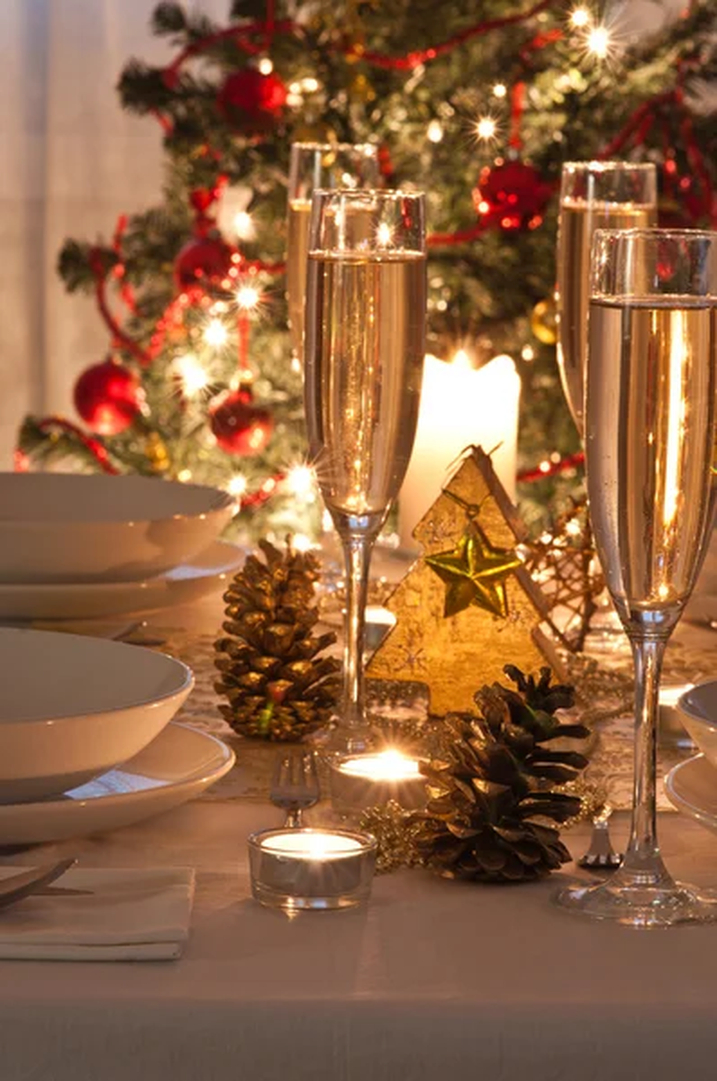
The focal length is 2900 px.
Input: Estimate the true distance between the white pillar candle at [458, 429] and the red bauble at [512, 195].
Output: approximately 0.89 meters
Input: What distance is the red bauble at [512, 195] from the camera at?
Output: approximately 2.24 meters
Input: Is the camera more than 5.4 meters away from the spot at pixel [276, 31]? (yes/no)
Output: no
